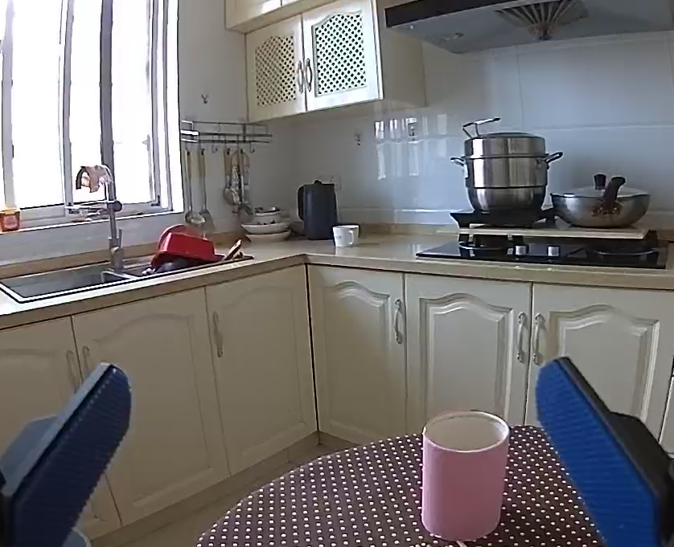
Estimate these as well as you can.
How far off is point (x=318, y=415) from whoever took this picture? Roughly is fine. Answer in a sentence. The camera is separated from point (x=318, y=415) by 1.86m.
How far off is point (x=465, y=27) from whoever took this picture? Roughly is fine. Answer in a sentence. The camera is separated from point (x=465, y=27) by 1.46m.
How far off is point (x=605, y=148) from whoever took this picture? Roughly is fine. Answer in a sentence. The camera is separated from point (x=605, y=148) by 1.51m.
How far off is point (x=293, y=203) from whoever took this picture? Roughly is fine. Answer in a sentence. The camera is separated from point (x=293, y=203) by 2.49m.
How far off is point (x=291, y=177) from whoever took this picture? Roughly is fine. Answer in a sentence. The camera is separated from point (x=291, y=177) by 2.48m.
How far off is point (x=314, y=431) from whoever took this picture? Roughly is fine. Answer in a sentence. The camera is separated from point (x=314, y=431) by 1.87m.
